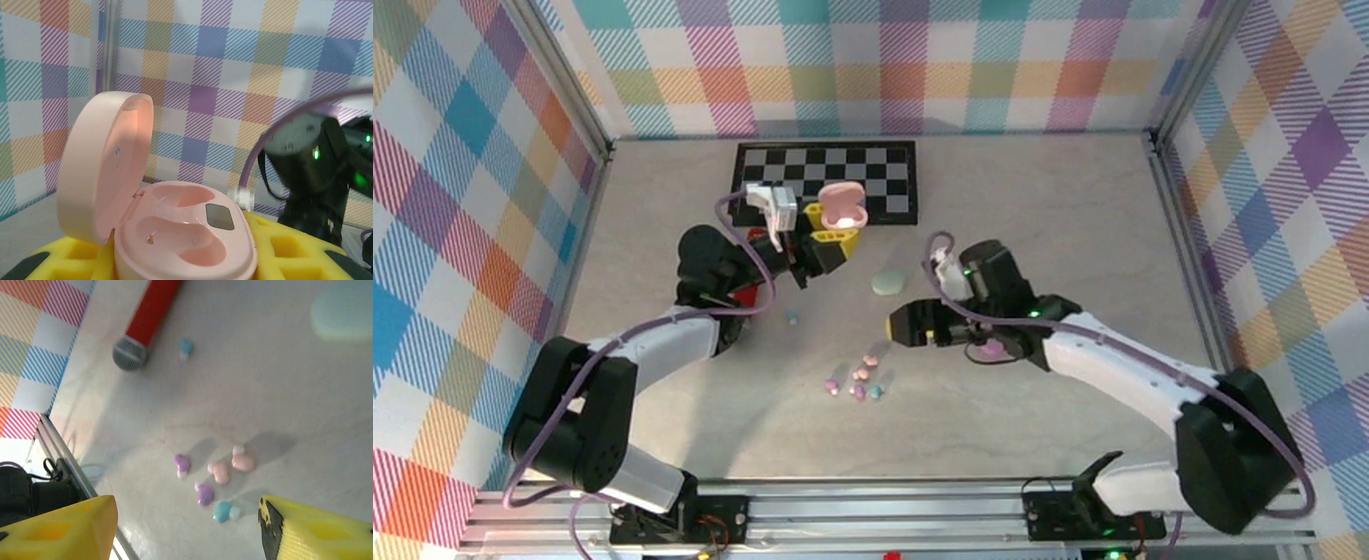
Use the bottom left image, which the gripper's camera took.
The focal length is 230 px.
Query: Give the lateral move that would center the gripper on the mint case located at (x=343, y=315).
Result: I'd say 11.6 cm to the right.
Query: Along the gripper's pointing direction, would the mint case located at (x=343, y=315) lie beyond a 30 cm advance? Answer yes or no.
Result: no
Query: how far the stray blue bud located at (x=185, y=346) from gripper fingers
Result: Estimated at 23.7 cm.
